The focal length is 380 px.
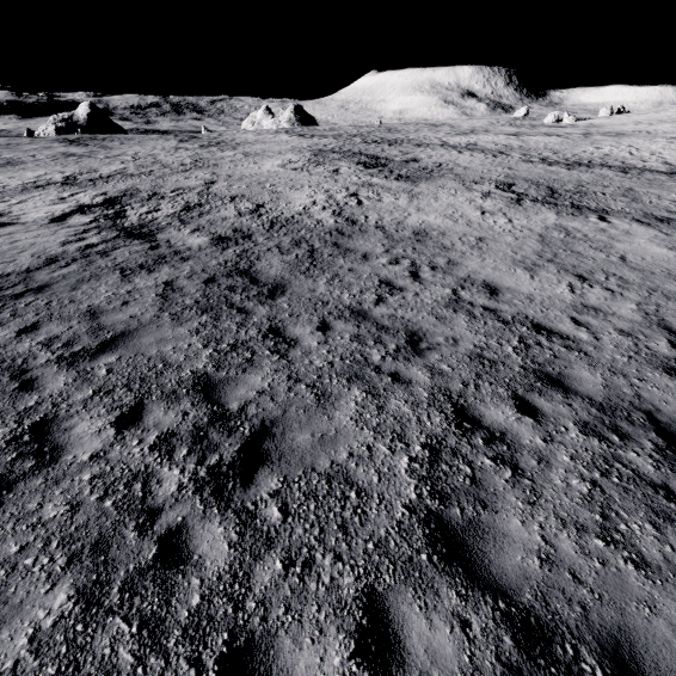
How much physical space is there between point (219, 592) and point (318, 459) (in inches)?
71.0

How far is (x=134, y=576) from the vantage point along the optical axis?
10.8 feet

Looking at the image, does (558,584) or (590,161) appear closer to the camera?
(558,584)

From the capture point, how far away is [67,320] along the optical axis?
7.87 metres

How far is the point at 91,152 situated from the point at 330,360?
49.7 metres

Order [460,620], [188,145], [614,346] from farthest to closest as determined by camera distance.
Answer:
[188,145], [614,346], [460,620]

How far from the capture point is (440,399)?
19.6 feet

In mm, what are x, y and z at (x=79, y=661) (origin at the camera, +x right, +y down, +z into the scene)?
(-1889, 2361, 2692)

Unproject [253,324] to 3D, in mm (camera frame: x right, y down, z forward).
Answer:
(-1796, -284, 8124)

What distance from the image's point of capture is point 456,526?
3.93 m

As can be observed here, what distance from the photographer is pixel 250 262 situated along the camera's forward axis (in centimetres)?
1208

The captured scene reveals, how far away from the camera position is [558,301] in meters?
9.84

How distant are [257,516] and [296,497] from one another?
465 millimetres

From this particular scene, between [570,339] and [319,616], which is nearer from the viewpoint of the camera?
[319,616]

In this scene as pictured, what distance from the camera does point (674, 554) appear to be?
3.76m

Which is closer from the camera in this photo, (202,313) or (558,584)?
(558,584)

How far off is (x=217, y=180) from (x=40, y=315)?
2080 centimetres

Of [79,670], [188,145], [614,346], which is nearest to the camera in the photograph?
[79,670]

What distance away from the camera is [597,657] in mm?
2924

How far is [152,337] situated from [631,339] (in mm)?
9774

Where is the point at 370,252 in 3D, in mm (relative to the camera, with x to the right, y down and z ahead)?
(1115, -2901, 13171)

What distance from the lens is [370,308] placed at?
9218mm

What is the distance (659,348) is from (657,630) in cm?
645
